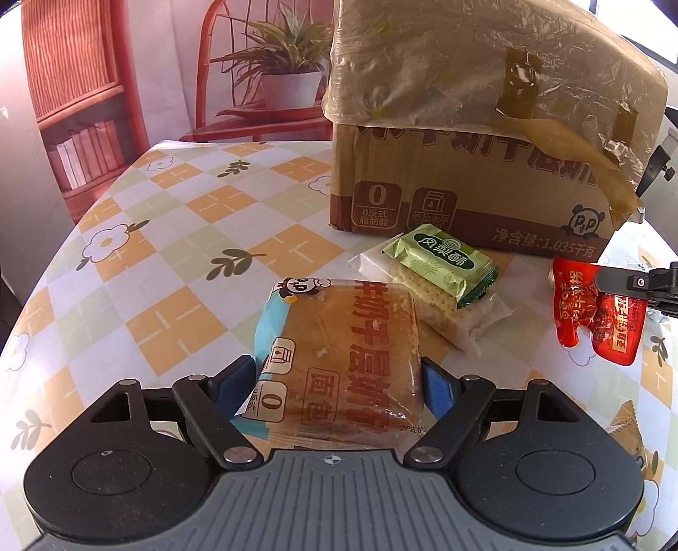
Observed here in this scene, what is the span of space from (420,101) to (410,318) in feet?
0.46

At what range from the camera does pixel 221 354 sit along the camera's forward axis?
18.2cm

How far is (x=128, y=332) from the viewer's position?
0.19 m

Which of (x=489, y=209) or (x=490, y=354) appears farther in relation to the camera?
(x=489, y=209)

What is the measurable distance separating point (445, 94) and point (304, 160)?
232 mm

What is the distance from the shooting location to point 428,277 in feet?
0.65

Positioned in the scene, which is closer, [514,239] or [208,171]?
[514,239]

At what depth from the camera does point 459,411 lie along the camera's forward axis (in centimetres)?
7.7

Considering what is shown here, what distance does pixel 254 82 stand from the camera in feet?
1.76

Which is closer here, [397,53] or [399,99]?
[397,53]

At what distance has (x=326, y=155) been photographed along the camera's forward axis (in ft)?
1.25

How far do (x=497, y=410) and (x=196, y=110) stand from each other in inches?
26.23

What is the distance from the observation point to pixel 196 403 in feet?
0.26

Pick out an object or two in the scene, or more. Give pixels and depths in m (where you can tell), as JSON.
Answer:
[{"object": "checked tablecloth", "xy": [169, 254], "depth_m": 0.241}, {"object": "taped cardboard box", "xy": [466, 190], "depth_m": 0.222}, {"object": "wrapped bread slice", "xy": [339, 364], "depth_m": 0.124}, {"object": "orange wrapper", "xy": [631, 428]}, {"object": "green packet", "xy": [440, 263], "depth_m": 0.189}, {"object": "clear cracker pack", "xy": [445, 313]}]

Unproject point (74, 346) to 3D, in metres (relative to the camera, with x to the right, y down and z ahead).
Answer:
(-0.190, 0.043, 0.172)

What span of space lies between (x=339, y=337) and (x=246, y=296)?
0.339 ft

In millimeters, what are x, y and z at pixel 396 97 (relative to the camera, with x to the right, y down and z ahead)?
(41, -122, 175)

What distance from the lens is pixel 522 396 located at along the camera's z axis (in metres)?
0.09
